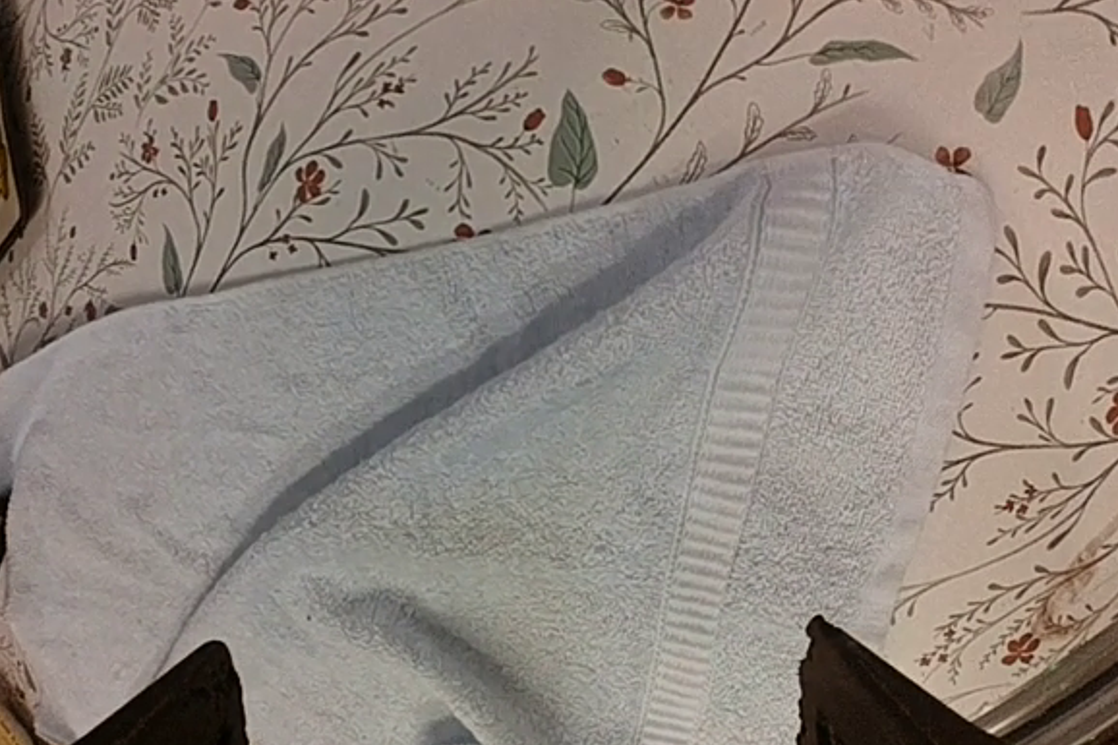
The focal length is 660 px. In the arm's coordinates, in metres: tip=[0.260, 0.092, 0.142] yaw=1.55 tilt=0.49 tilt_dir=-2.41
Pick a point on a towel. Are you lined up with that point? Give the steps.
Towel: at (513, 504)
Going straight down, the gripper lands at: (653, 466)
Error right in the picture ≈ -0.050 m
Error up in the picture ≈ -0.017 m
Picture right, in the arm's axes = (cos(yaw), sin(yaw)) = (cos(1.55), sin(1.55)) = (0.021, 1.000)
Picture up, in the arm's axes = (-sin(yaw), cos(yaw)) = (-1.000, 0.021)
Move = error right · picture right + error up · picture up = -0.050 · (0.021, 1.000) + (-0.017) · (-1.000, 0.021) = (0.016, -0.050) m
Target = tip + move = (0.260, 0.092) + (0.016, -0.050) = (0.276, 0.042) m
Distance to move = √(0.016² + (-0.050)²) = 0.052 m
Lined up (within 0.02 m)? 0.052 ≥ 0.02, so no
